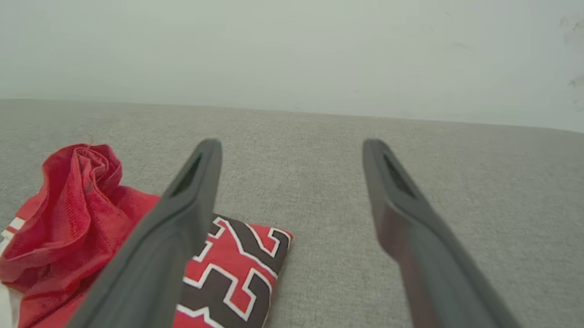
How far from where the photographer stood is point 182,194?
0.084 metres

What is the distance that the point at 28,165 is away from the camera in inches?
15.05

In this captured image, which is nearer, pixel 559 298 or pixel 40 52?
pixel 559 298

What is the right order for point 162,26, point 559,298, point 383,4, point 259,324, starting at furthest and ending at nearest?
point 162,26 → point 383,4 → point 559,298 → point 259,324

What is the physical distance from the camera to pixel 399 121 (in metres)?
0.484

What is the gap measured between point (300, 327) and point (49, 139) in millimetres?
393

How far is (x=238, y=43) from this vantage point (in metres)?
0.643

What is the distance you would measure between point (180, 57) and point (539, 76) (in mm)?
648

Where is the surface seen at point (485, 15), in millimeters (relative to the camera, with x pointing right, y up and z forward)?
(314, 240, 551)

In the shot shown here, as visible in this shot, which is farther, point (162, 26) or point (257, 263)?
point (162, 26)

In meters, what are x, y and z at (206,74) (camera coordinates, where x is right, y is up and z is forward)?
(-0.169, 0.177, 0.684)

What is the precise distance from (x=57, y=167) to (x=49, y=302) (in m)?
0.089

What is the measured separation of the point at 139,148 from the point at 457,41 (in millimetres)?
520

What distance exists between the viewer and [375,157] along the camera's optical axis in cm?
9.8

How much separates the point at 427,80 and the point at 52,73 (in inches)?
30.81

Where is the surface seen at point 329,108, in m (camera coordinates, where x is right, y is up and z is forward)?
(0.072, 0.109, 0.678)

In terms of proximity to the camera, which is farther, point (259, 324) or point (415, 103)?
point (415, 103)

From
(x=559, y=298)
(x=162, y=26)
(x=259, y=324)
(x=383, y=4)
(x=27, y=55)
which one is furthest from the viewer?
(x=27, y=55)

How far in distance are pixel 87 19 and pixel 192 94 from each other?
10.10 inches

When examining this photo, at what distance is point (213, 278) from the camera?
21.3 centimetres

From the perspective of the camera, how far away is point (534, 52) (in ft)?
1.857

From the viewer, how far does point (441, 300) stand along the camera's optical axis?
0.222 ft

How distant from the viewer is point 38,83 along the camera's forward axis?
2.539 ft
